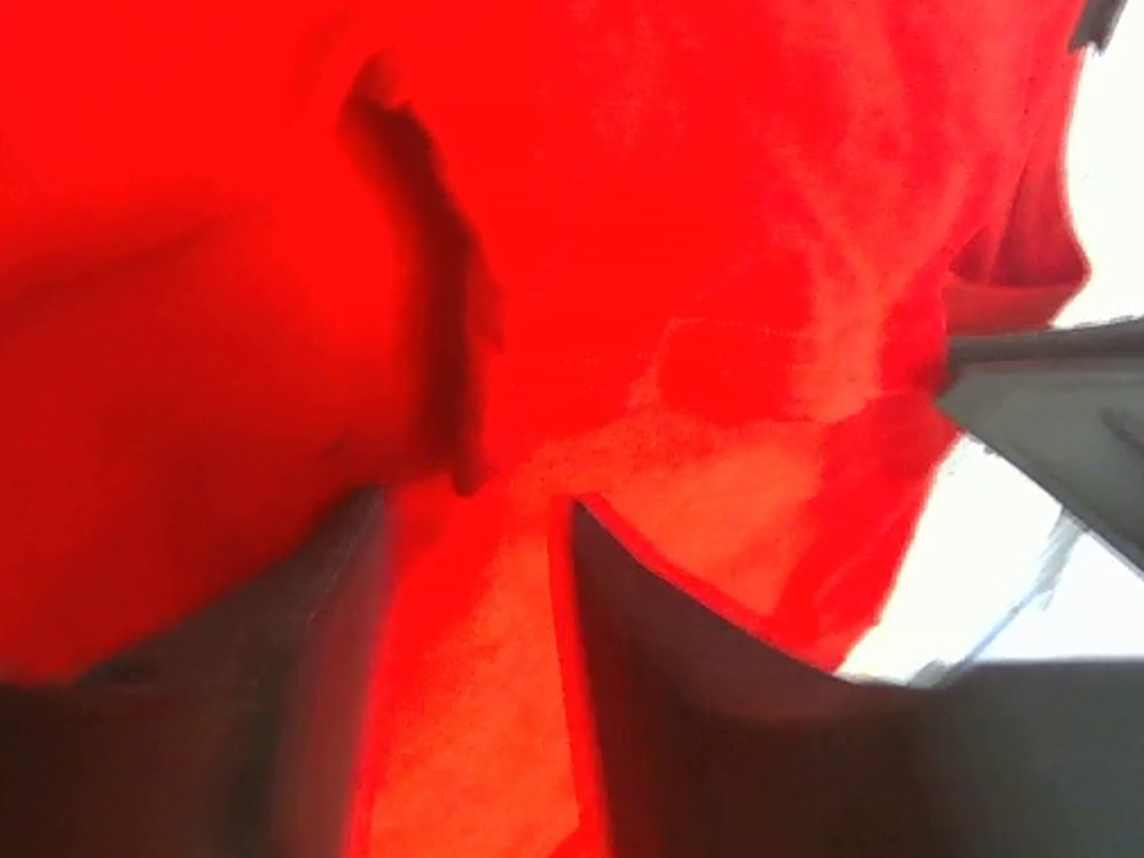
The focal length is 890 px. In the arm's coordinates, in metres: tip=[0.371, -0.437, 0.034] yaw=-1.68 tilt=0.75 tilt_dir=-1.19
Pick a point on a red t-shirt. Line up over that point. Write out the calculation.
Red t-shirt: at (675, 119)
Going straight down, the gripper lands at: (444, 489)
Offset right in the image ≈ 0.045 m
Offset up in the image ≈ 0.057 m
Image right, in the arm's axes = (cos(yaw), sin(yaw)) = (cos(-1.68), sin(-1.68)) = (-0.109, -0.994)
Image up, in the arm's axes = (-sin(yaw), cos(yaw)) = (0.994, -0.109)
Move = offset right * image right + offset up * image up = 0.045 * (-0.109, -0.994) + 0.057 * (0.994, -0.109) = (0.052, -0.051) m
Target = tip + move = (0.371, -0.437) + (0.052, -0.051) = (0.423, -0.488) m
Length of the move = sqrt(0.052^2 + (-0.051)^2) = 0.073 m
Lined up already (within 0.02 m)? 0.073 >= 0.02, so no
